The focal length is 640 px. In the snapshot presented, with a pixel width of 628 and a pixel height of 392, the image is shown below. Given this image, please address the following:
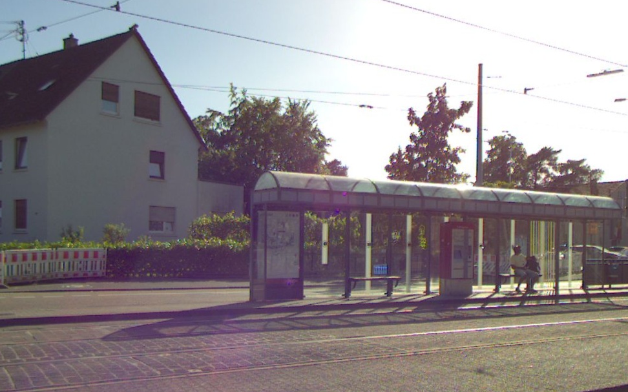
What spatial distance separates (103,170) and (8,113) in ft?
15.5

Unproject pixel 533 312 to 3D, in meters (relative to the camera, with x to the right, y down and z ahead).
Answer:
(4.65, 2.39, 13.39)

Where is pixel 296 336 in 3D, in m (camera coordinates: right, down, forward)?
(-0.27, 2.07, 9.61)

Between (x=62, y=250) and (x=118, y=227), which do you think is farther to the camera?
(x=118, y=227)

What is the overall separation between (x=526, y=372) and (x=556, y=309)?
7862 mm

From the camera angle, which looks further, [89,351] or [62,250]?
[62,250]

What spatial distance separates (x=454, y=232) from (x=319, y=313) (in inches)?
264

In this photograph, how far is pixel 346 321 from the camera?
1137 centimetres

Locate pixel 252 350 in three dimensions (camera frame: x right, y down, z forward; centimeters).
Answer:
(-82, 199, 839)

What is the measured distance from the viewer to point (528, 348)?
27.0 ft

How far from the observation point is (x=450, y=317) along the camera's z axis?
485 inches

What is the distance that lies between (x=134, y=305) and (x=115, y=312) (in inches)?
34.3

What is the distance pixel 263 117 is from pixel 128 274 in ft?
113

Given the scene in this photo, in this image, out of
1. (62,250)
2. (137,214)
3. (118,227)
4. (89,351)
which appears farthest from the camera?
(137,214)

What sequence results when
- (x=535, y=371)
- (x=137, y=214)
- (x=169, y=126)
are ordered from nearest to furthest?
(x=535, y=371)
(x=137, y=214)
(x=169, y=126)

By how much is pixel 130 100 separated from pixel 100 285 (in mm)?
15082

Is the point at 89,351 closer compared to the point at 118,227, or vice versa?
the point at 89,351

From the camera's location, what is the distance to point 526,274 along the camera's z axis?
1967 cm

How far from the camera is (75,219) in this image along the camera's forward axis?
95.9 ft

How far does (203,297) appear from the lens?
49.1 ft

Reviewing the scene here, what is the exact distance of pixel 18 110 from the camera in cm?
2914

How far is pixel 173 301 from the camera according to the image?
43.8 ft

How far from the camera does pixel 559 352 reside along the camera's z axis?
7.95 meters
